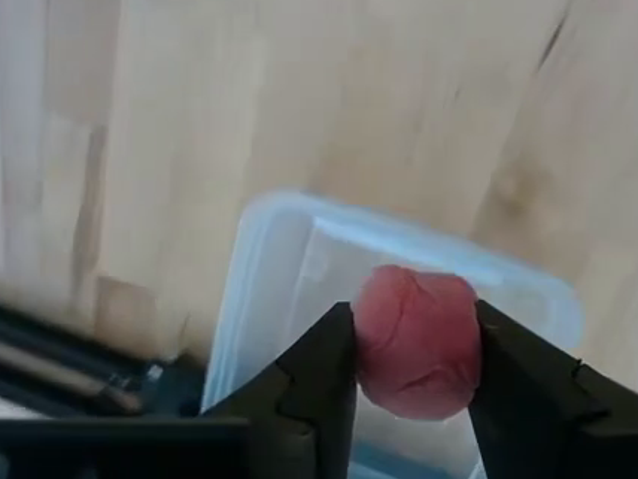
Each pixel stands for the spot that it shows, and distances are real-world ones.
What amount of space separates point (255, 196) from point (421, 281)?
21.8 centimetres

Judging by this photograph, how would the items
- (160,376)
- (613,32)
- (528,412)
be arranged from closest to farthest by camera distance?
1. (528,412)
2. (613,32)
3. (160,376)

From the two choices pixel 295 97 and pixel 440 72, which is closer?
pixel 440 72

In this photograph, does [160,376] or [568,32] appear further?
[160,376]

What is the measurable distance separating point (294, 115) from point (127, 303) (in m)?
0.182

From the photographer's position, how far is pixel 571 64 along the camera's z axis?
0.235 metres

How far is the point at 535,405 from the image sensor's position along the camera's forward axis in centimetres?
6.6

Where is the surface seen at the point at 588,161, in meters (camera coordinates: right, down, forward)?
(0.144, -0.041, 0.247)

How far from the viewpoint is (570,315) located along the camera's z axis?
0.275 metres

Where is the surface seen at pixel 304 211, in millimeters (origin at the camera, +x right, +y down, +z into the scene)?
(-8, -17, 295)

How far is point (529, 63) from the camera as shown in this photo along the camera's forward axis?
24.0cm

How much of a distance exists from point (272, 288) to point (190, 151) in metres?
0.100

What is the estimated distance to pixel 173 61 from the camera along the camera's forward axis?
0.934ft

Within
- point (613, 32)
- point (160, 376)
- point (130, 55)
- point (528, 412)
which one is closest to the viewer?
point (528, 412)

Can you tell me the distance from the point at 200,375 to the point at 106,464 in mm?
324

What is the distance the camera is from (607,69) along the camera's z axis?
9.12 inches

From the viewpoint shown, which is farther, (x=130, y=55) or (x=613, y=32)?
(x=130, y=55)

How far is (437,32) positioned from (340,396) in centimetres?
22.3

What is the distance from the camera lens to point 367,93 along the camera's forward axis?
0.865 ft

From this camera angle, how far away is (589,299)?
270 millimetres

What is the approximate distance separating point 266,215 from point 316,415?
0.242 meters

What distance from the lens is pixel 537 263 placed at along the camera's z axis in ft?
0.887

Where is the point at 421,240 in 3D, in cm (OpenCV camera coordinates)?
(6.1, 0.1, 28.3)
